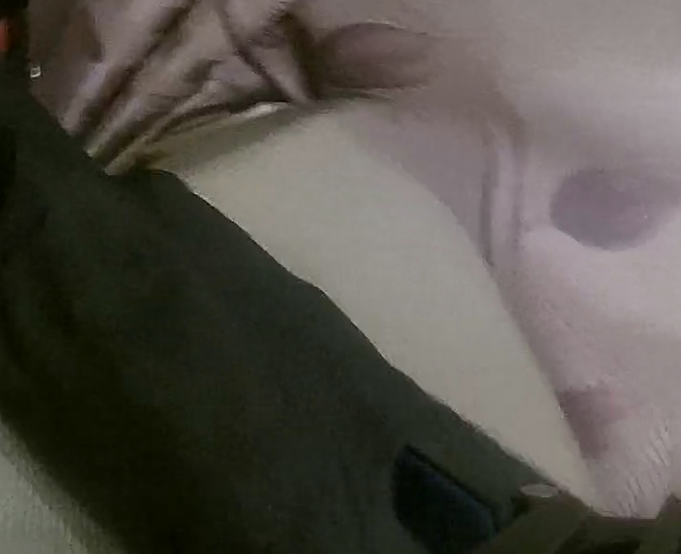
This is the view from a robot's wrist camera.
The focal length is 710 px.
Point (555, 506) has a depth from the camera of 3.8 in.
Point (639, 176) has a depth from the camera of 14.8 in.
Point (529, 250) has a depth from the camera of 17.0 in.
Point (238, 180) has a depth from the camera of 11.8 in.
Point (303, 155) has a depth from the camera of 13.6 in.
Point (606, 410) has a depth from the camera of 17.9 in.
